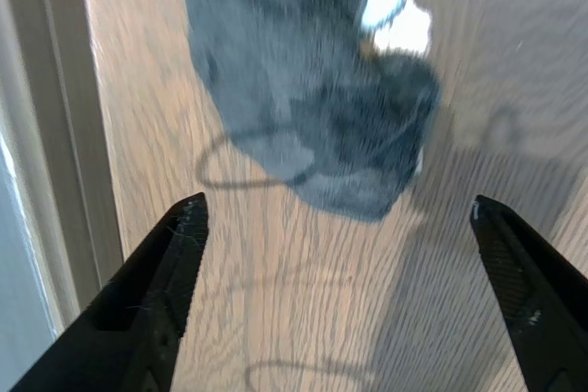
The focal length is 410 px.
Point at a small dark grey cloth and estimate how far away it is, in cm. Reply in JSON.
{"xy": [335, 108], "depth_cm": 21.1}
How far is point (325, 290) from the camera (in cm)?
33.6
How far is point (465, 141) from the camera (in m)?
0.25
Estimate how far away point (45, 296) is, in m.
0.30
